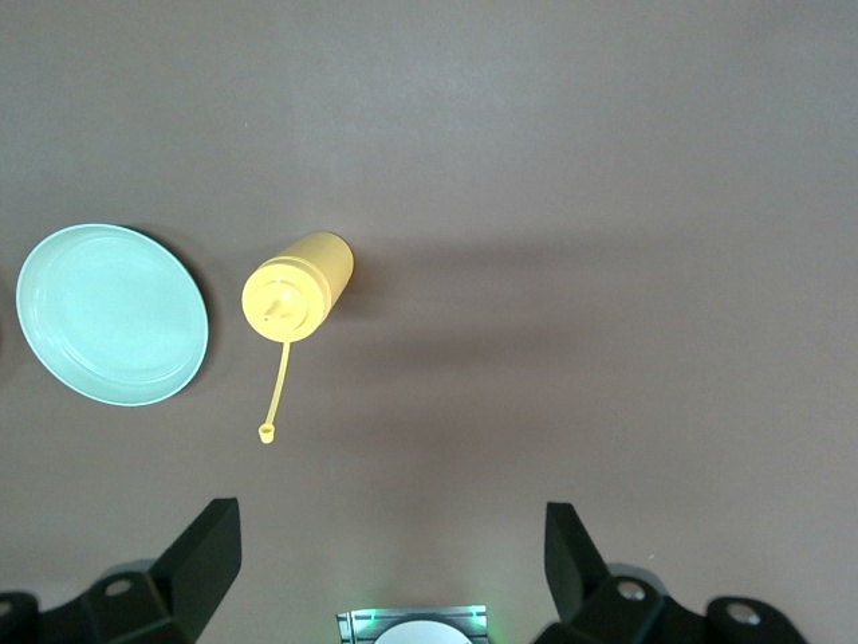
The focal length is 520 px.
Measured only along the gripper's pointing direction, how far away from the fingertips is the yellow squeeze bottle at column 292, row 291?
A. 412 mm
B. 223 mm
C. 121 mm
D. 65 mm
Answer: B
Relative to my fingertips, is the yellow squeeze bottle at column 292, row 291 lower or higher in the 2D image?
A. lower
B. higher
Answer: B
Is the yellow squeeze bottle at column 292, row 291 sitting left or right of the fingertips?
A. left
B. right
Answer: A
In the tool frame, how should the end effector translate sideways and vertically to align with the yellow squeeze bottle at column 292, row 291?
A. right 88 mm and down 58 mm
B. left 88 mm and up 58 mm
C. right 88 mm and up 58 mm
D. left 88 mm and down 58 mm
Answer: B
